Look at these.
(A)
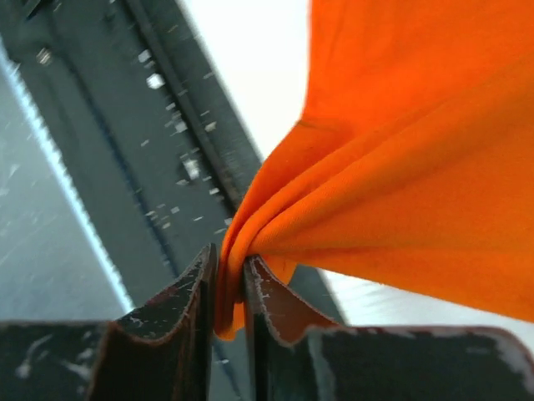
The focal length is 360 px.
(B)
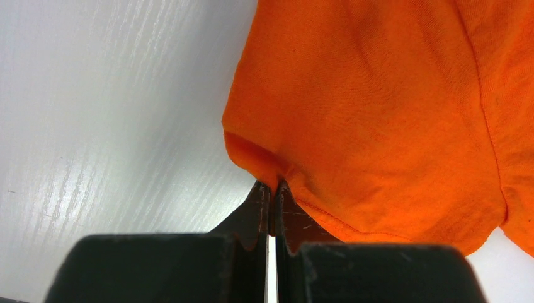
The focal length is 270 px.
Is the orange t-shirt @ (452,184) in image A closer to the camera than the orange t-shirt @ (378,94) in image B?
no

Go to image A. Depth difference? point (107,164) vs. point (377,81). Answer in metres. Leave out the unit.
0.074

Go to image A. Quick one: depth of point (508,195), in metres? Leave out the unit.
0.178

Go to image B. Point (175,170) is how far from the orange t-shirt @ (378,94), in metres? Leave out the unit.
0.109

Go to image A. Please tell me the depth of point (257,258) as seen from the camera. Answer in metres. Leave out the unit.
0.125

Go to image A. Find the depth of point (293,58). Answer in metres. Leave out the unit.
0.206

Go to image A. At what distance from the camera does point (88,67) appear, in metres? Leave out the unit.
0.254

